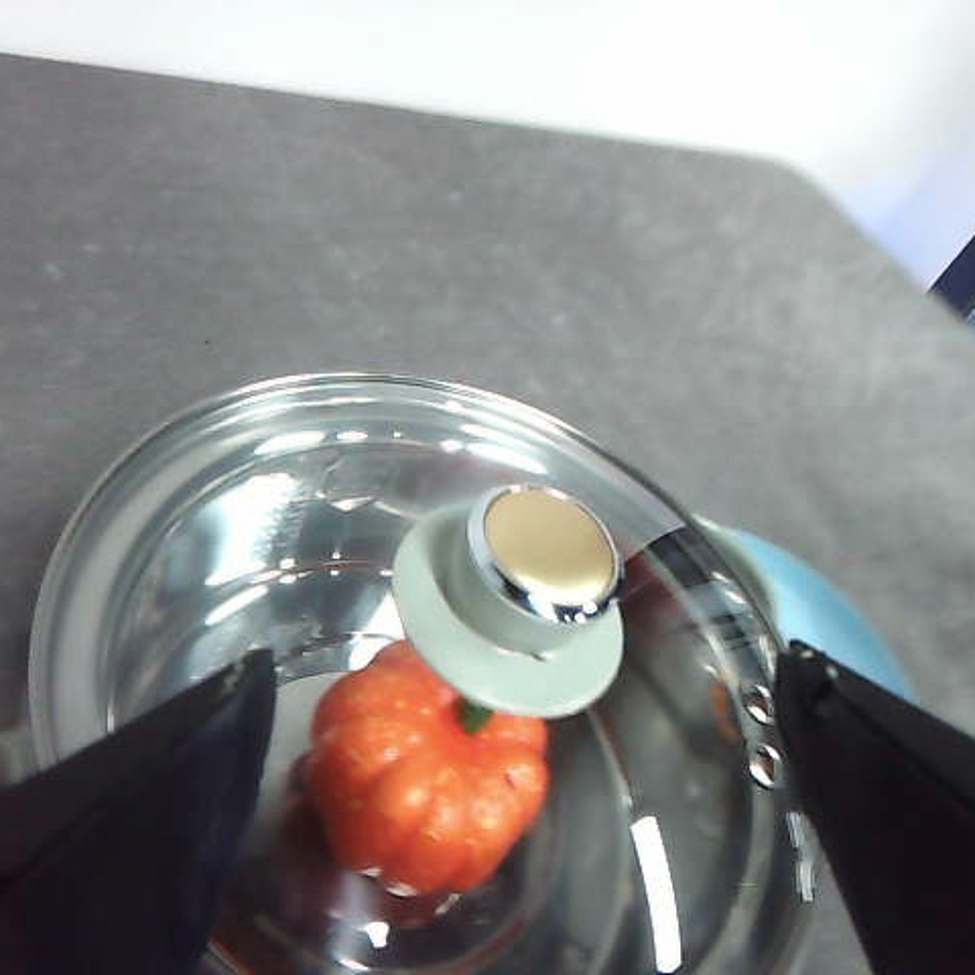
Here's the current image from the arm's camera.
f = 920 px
**Planning a pinch grasp on the pumpkin: how wide is it? Measure in inches. Leave out the unit.**
3.0

**Looking at this photo, what's the depth of the pumpkin? Measure in inches. Leave out the unit.**
11.2

